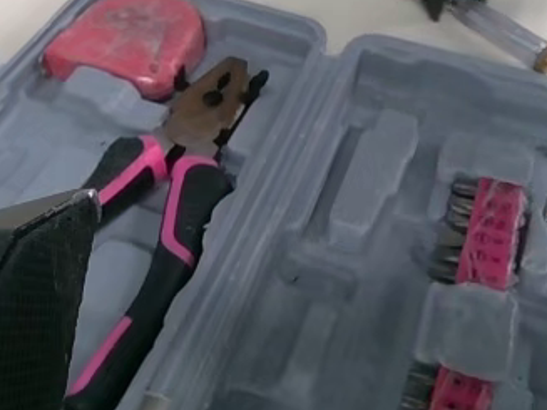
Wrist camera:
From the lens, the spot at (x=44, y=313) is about 0.08 metres away.
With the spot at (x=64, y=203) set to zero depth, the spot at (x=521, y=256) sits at 0.14 metres.
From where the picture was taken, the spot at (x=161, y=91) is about 0.27 metres away.
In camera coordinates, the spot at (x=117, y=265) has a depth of 0.23 metres.
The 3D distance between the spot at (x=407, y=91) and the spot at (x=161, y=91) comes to 0.10 metres.
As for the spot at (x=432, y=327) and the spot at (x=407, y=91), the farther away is the spot at (x=407, y=91).
